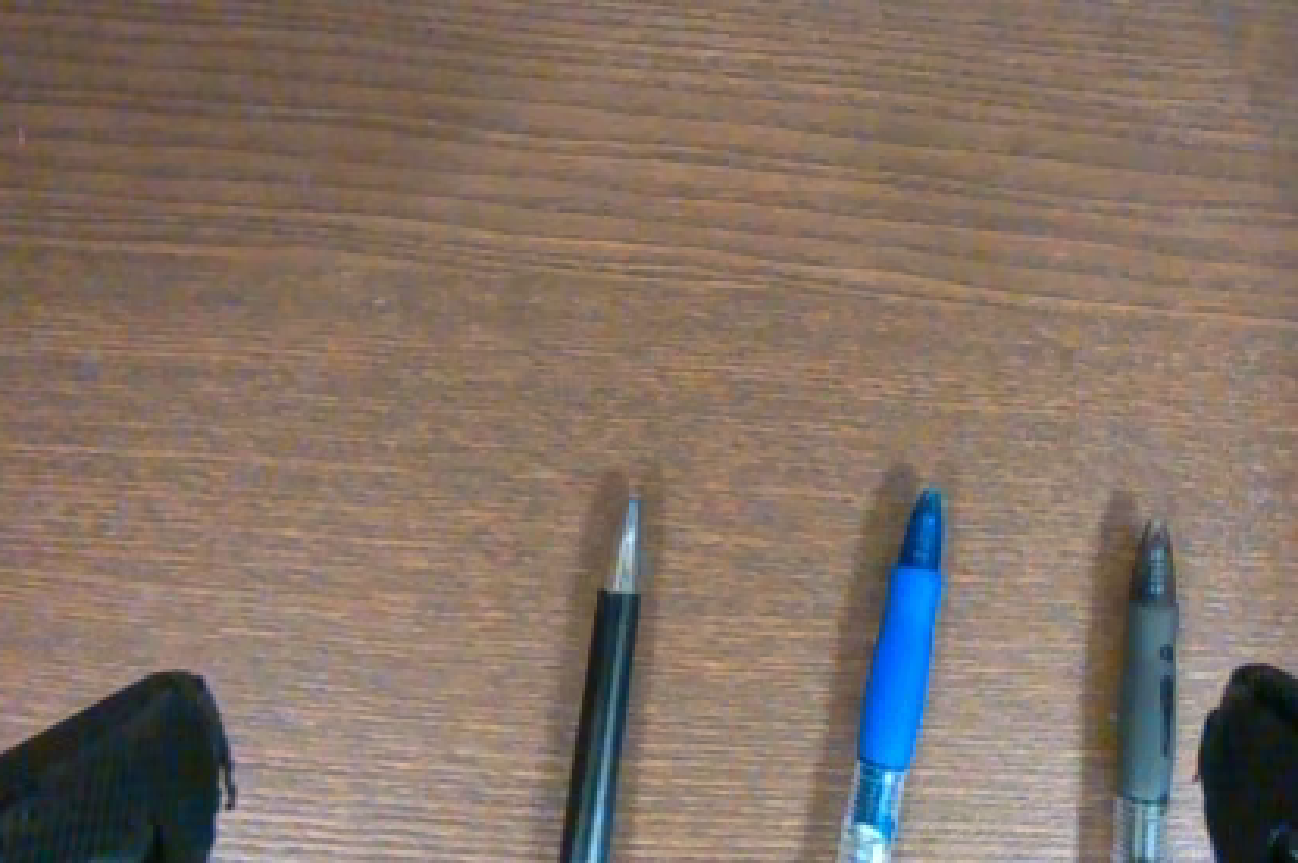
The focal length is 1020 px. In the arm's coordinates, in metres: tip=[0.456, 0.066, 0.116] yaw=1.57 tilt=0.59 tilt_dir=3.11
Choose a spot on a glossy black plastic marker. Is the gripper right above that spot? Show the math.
Glossy black plastic marker: at (608, 686)
Where the gripper would land: (712, 600)
Offset right in the picture ≈ -0.022 m
Offset up in the picture ≈ -0.017 m
Picture right, in the arm's axes = (cos(yaw), sin(yaw)) = (cos(1.57), sin(1.57)) = (0.001, 1.000)
Picture up, in the arm's axes = (-sin(yaw), cos(yaw)) = (-1.000, 0.001)
Move = offset right × picture right + offset up × picture up = -0.022 × (0.001, 1.000) + (-0.017) × (-1.000, 0.001) = (0.017, -0.022) m
Target = tip + move = (0.456, 0.066) + (0.017, -0.022) = (0.473, 0.044) m
Length of the move = √(0.017² + (-0.022)²) = 0.028 m
Lined up (within 0.02 m)? 0.028 ≥ 0.02, so no
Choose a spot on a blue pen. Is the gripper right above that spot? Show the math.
Blue pen: at (899, 673)
Where the gripper would land: (712, 600)
Offset right in the picture ≈ 0.038 m
Offset up in the picture ≈ -0.014 m
Picture right, in the arm's axes = (cos(yaw), sin(yaw)) = (cos(1.57), sin(1.57)) = (0.001, 1.000)
Picture up, in the arm's axes = (-sin(yaw), cos(yaw)) = (-1.000, 0.001)
Move = offset right × picture right + offset up × picture up = 0.038 × (0.001, 1.000) + (-0.014) × (-1.000, 0.001) = (0.014, 0.038) m
Target = tip + move = (0.456, 0.066) + (0.014, 0.038) = (0.470, 0.104) m
Length of the move = √(0.014² + 0.038²) = 0.040 m
Lined up (within 0.02 m)? 0.040 ≥ 0.02, so no
